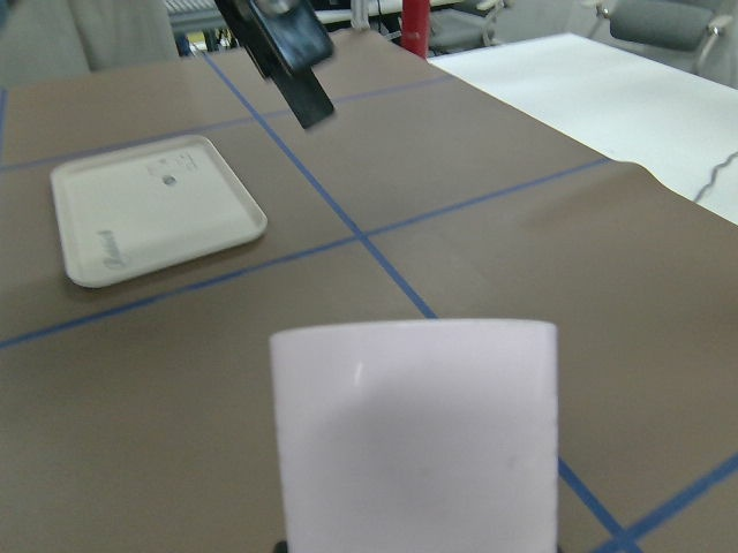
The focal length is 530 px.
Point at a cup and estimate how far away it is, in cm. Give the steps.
Position in the image: (416, 425)
Endpoints: (277, 436), (556, 436)
Size in pixels = 556 - 277 = 279 px
True size ≈ 6.0 cm
Depth = focal length × true size / size in pixels = 530 × 6.0 / 279 = 11.4 cm
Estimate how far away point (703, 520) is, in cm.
36.3
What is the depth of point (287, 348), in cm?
11.7
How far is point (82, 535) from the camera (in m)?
0.36
